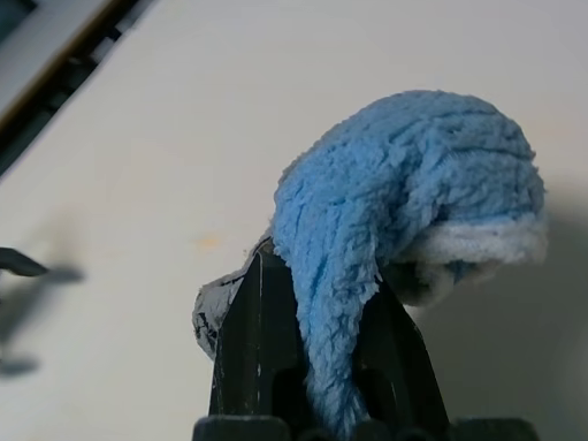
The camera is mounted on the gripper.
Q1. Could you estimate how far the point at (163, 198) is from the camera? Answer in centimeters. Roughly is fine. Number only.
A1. 38

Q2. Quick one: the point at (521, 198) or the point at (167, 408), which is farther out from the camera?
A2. point at (167, 408)

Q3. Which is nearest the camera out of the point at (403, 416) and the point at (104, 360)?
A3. point at (403, 416)

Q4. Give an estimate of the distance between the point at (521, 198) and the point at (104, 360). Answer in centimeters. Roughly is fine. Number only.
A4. 29

